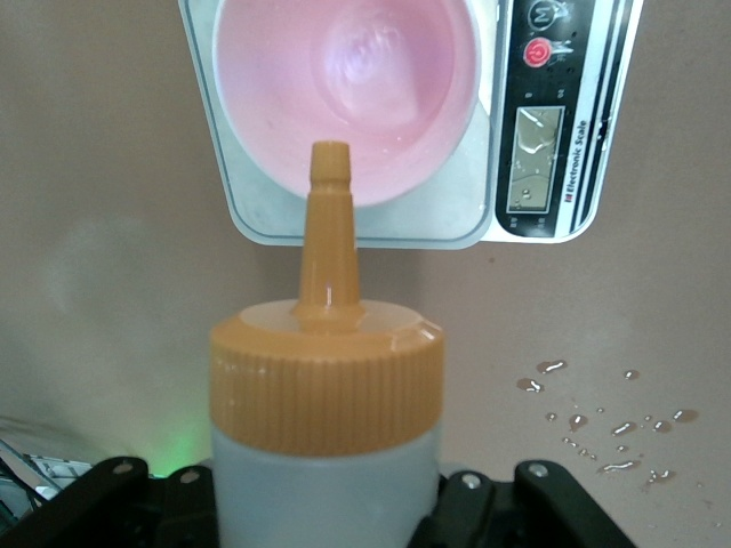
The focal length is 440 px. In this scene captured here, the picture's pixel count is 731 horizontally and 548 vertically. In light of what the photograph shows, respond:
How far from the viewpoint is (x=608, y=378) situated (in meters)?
0.308

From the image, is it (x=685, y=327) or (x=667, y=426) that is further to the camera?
(x=667, y=426)

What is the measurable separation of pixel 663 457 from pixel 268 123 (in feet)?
1.225

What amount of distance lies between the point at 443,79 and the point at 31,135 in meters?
0.283

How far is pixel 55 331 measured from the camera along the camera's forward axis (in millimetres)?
402

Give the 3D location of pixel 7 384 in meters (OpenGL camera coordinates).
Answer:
(-0.384, -0.115, -0.466)

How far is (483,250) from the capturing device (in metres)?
0.276

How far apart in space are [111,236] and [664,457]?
1.486ft

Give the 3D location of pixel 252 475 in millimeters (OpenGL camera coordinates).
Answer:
(-23, -39, -86)

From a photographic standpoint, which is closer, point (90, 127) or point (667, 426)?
point (90, 127)

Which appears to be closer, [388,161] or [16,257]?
[388,161]

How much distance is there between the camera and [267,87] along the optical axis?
150 millimetres

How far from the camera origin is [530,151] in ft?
0.720

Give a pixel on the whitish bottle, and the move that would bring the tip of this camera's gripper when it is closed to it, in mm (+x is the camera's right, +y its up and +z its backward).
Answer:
(326, 481), offset (3, 21, 81)

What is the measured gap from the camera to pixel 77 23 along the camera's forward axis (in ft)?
0.822

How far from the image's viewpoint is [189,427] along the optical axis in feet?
1.442

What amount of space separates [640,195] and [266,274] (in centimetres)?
24.0

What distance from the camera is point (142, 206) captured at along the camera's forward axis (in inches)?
12.14
